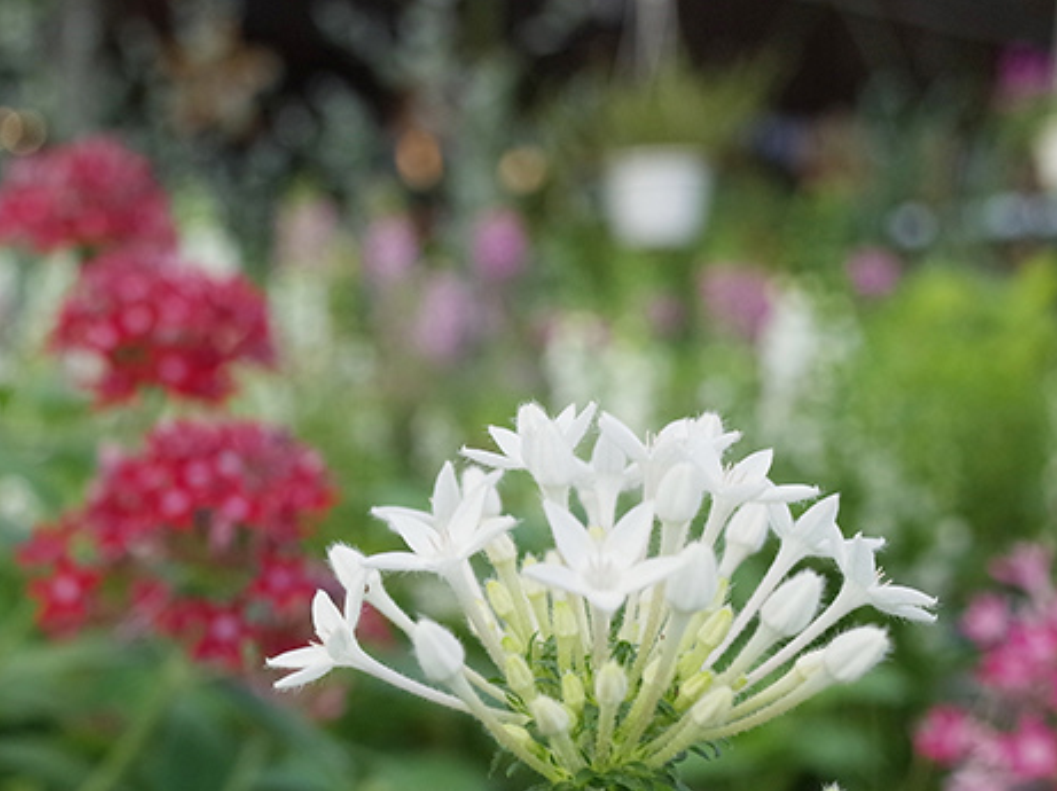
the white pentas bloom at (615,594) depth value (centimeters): 36.7
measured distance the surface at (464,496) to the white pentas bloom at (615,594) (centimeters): 3.2
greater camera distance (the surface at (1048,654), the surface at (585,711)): surface at (1048,654)
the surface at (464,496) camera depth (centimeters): 39.0
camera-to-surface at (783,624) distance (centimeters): 38.3
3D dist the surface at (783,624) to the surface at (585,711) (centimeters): 3.0
